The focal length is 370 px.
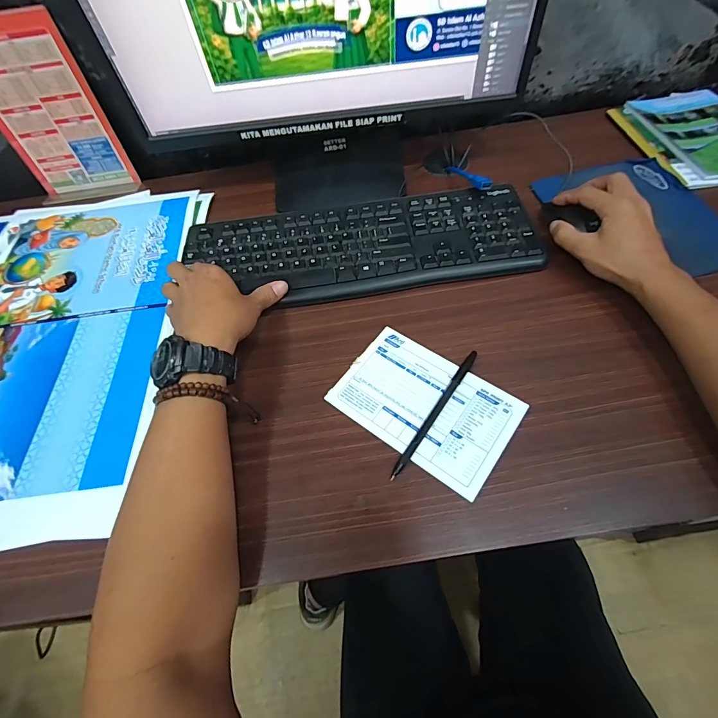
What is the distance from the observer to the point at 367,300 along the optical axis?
42.4 centimetres

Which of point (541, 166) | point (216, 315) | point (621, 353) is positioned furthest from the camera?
point (541, 166)

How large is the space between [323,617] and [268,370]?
0.69 metres

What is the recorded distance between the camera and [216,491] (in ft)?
0.91

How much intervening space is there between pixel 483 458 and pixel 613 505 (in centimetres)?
10.4

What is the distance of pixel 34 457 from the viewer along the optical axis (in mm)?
355

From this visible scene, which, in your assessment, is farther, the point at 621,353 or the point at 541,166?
the point at 541,166

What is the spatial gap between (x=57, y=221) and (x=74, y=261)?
4.30 inches

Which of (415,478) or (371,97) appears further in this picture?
(371,97)

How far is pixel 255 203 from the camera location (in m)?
0.54

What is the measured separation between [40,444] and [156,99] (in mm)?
419

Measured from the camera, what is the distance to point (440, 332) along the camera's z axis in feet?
1.29

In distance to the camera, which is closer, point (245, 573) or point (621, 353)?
point (245, 573)

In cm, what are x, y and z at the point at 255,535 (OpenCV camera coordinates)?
(-8.5, 14.6, 30.4)

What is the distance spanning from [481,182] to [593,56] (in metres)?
0.34

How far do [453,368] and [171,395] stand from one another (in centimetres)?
25.4

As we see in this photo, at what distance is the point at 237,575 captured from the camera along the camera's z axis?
28.3cm

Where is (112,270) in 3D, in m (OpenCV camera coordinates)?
(-0.330, -0.119, 0.490)

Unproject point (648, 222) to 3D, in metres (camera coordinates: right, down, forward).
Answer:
(0.292, -0.138, 0.371)

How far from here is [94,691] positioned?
210 millimetres

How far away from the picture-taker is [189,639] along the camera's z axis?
23.3 cm

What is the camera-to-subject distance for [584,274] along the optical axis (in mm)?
418

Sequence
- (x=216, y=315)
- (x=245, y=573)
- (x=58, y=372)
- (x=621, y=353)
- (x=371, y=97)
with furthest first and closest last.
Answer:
(x=371, y=97) → (x=58, y=372) → (x=621, y=353) → (x=216, y=315) → (x=245, y=573)
